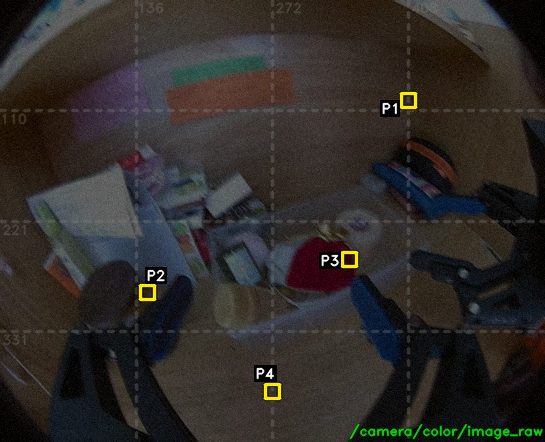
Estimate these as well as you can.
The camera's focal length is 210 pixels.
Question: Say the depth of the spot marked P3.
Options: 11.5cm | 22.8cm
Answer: 22.8cm

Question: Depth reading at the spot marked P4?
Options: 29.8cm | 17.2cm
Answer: 17.2cm

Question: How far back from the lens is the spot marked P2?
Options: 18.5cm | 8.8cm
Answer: 18.5cm

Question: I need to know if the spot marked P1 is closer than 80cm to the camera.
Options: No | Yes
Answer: Yes

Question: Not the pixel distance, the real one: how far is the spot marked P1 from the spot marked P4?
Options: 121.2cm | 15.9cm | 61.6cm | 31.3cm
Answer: 61.6cm

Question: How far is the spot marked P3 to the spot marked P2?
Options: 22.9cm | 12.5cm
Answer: 22.9cm

